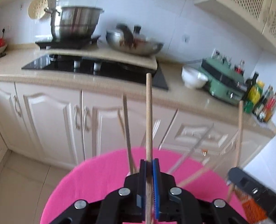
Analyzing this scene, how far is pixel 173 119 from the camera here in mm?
614

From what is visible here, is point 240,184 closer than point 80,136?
Yes

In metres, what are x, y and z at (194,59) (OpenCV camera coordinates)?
(0.428, -0.421, 0.989)

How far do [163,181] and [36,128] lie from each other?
34.13 inches

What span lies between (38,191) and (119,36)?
1.145 metres

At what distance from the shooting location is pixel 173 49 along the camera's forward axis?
964mm

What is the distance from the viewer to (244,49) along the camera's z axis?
874 millimetres

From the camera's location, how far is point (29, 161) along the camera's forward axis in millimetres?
903

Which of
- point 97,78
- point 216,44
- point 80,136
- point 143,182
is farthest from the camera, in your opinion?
point 216,44

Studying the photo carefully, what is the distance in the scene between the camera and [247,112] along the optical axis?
2.404 ft

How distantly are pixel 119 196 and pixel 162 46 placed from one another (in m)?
0.754

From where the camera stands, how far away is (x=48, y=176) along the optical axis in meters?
0.871

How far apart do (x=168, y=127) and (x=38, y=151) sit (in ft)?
2.974

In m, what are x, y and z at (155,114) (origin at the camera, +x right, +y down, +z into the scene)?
(0.076, 0.012, 0.602)

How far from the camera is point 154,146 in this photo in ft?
2.369

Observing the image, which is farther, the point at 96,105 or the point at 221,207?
the point at 96,105

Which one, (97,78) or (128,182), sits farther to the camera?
(97,78)

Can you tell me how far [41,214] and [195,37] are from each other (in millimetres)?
1689

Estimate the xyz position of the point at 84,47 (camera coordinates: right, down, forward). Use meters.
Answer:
(-0.286, -0.344, 0.657)

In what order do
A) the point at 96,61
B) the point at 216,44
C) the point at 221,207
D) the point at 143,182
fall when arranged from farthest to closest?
the point at 216,44, the point at 96,61, the point at 143,182, the point at 221,207

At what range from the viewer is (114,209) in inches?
2.37

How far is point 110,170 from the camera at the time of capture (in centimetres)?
34.4

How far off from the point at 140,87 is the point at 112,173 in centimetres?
36.0
